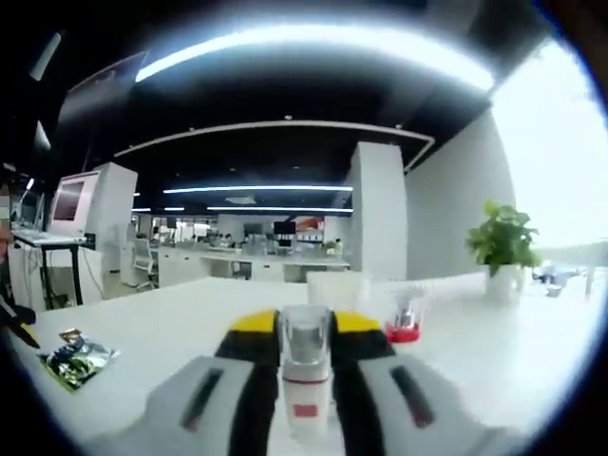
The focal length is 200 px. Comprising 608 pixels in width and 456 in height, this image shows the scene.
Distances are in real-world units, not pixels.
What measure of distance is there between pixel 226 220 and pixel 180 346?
199.98 inches

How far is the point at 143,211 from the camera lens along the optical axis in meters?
4.542

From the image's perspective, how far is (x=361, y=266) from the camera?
2.708 metres

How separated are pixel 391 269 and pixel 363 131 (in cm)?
210.5

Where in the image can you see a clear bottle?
(306, 366)

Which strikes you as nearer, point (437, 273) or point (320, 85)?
point (320, 85)

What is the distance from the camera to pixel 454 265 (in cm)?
212.8

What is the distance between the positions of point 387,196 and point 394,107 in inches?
51.71

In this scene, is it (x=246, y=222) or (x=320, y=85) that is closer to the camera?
(x=320, y=85)

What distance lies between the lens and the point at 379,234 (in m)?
2.738

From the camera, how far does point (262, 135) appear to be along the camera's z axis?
296.0 centimetres

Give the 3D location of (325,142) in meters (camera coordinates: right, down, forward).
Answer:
(0.366, -1.386, 3.082)

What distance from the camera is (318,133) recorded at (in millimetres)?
2865

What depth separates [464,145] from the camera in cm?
189.6

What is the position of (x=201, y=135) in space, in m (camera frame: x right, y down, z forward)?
(-1.741, -1.559, 2.863)

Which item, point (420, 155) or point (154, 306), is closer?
point (154, 306)

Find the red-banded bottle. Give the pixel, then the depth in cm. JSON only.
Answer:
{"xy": [406, 323], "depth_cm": 15.4}

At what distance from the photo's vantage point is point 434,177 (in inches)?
106.52

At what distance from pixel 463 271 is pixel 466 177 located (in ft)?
4.067
